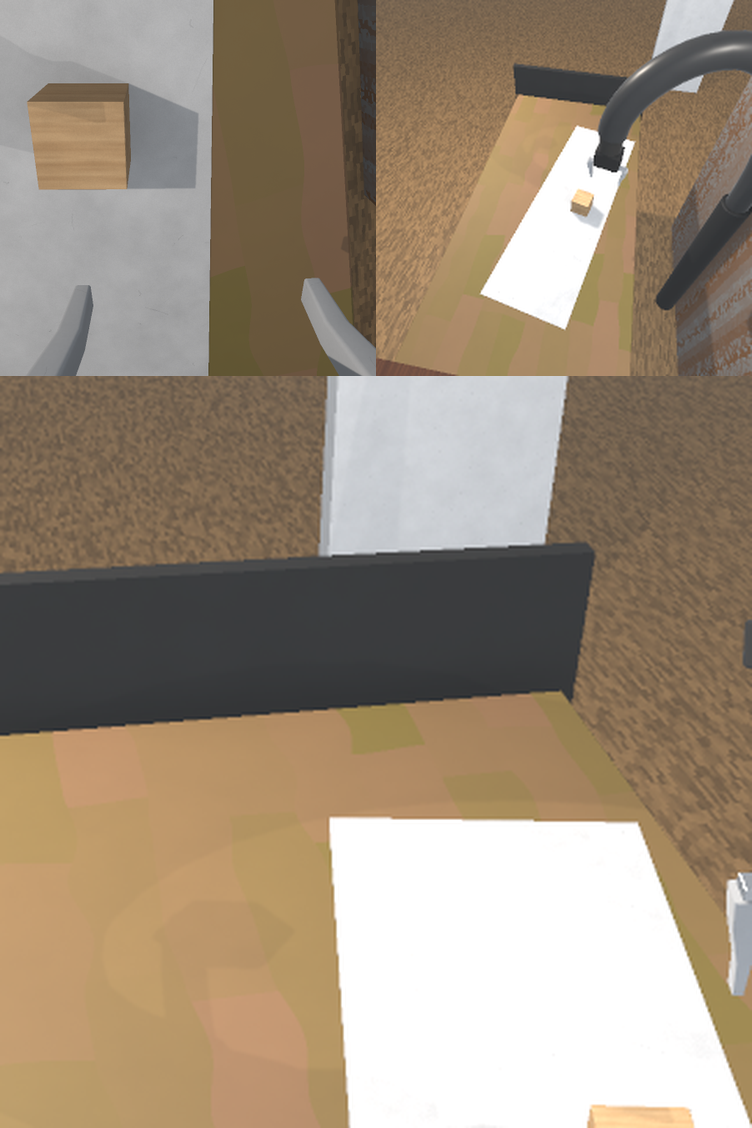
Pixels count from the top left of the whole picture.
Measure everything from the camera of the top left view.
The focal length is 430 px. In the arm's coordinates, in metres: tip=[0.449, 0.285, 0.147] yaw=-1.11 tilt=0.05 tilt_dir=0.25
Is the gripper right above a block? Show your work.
Block: pixel (81, 136)
Spot straight below the gripper: (174, 138)
Offset right in the image ≈ -0.054 m
Offset up in the image ≈ 0.020 m
Image right, in the arm's axes = (cos(yaw), sin(yaw)) = (cos(-1.11), sin(-1.11)) = (0.445, -0.896)
Image up, in the arm's axes = (-sin(yaw), cos(yaw)) = (0.896, 0.445)
Move = offset right × image right + offset up × image up = -0.054 × (0.445, -0.896) + 0.020 × (0.896, 0.445) = (-0.006, 0.057) m
Target = tip + move = (0.449, 0.285) + (-0.006, 0.057) = (0.443, 0.342) m
Length of the move = √((-0.006)² + 0.057²) = 0.057 m
Lined up (within 0.02 m)? 0.057 ≥ 0.02, so no
